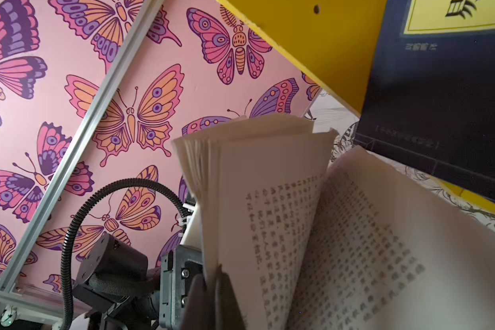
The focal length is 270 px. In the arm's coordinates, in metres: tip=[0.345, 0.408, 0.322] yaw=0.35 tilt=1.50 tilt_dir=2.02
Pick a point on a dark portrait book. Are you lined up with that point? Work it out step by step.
Dark portrait book: pixel (479, 111)
Spot straight below the gripper: (254, 309)
Error right in the picture ≈ 0.111 m
Error up in the picture ≈ 0.087 m
Picture right, in the arm's axes = (cos(yaw), sin(yaw)) = (cos(0.35), sin(0.35)) = (0.939, 0.343)
Picture up, in the arm's axes = (-sin(yaw), cos(yaw)) = (-0.343, 0.939)
Move = error right × picture right + error up × picture up = 0.111 × (0.939, 0.343) + 0.087 × (-0.343, 0.939) = (0.074, 0.120) m
Goal = tip + move = (0.345, 0.408) + (0.074, 0.120) = (0.419, 0.528) m
Length of the move = √(0.074² + 0.120²) = 0.141 m
Lined up (within 0.02 m)? 0.141 ≥ 0.02, so no
